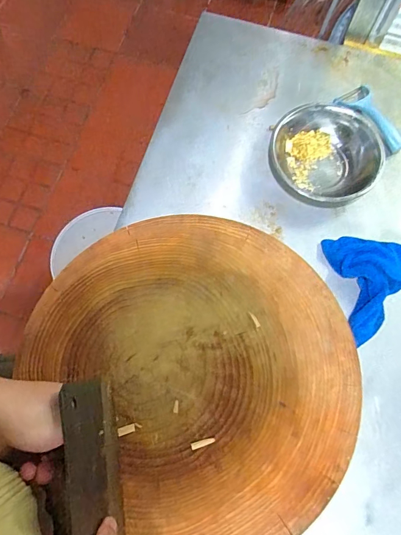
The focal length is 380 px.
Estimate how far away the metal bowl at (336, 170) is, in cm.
60.2
